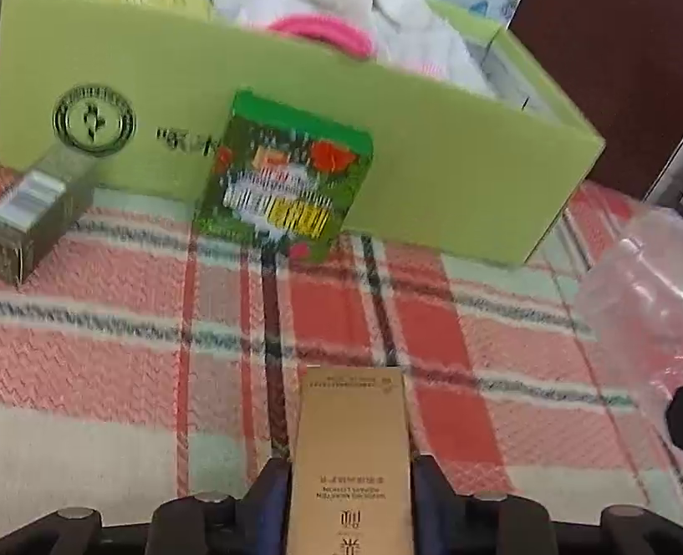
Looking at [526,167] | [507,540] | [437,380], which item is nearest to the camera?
[507,540]

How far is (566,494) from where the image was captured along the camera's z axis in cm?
23.1

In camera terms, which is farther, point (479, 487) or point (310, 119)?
point (310, 119)

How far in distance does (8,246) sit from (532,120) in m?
0.219

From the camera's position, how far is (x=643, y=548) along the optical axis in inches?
3.06

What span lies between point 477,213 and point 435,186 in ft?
0.098

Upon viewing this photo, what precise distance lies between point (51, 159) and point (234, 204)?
0.079 meters

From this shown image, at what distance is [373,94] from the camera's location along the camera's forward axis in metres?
0.246

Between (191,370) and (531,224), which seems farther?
(531,224)

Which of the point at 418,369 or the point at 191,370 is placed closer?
the point at 191,370

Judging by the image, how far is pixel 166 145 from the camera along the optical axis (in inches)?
9.90

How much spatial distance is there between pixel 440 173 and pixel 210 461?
16.5cm

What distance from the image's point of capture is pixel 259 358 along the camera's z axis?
225 mm

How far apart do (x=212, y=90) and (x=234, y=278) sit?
0.077m

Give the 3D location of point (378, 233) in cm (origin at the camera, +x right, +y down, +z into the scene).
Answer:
(1.8, -2.1, 30.3)

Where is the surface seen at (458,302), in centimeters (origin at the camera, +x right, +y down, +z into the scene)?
(5.6, 1.2, 29.5)

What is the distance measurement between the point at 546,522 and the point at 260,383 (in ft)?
0.462

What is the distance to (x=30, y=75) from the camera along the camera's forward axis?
219mm

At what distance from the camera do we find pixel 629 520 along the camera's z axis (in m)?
0.088

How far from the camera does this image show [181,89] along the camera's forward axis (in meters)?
0.235

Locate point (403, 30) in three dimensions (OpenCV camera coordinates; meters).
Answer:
(0.035, -0.142, 0.337)

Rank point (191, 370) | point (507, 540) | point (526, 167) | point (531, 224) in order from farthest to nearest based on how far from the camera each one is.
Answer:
point (531, 224)
point (526, 167)
point (191, 370)
point (507, 540)

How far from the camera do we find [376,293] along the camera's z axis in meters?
0.276
